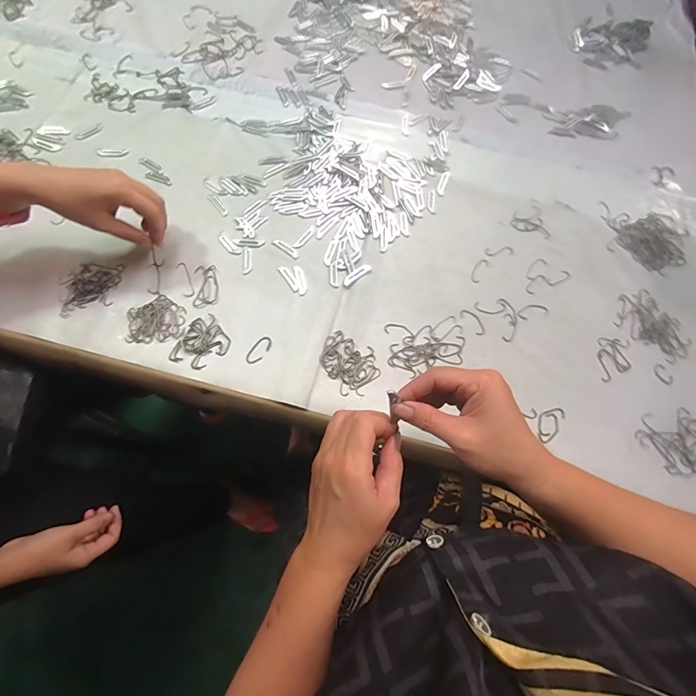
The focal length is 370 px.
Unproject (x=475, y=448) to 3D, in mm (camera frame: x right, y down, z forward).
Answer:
(92, 72, 270)

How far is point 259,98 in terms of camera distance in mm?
581

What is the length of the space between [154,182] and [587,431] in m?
0.638

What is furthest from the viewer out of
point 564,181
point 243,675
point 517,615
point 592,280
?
point 564,181

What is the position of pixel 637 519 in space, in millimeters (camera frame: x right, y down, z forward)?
(218, 130, 282)

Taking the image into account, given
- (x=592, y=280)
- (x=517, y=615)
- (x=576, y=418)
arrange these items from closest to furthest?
(x=517, y=615), (x=576, y=418), (x=592, y=280)

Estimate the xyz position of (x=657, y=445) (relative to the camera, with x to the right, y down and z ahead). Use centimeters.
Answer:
(35.2, 11.0, 42.5)

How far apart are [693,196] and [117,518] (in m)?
0.934

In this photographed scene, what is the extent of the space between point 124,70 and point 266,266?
0.420 m

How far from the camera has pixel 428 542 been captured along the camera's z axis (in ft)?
0.936

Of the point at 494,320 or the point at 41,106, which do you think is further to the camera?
the point at 41,106

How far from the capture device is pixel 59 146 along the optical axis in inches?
21.18

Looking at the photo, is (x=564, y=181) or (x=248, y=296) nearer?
(x=248, y=296)

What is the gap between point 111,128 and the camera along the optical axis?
55.2cm

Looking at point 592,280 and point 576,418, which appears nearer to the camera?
point 576,418

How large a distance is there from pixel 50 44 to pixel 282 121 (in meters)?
0.405

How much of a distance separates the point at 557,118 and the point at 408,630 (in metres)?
0.699

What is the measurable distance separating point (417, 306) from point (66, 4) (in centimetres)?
78.5

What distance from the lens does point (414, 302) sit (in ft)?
1.567

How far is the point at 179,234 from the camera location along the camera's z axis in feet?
1.608

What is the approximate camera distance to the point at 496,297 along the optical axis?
48.3 centimetres

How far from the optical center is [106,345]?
1.442 feet

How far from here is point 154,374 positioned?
433 millimetres
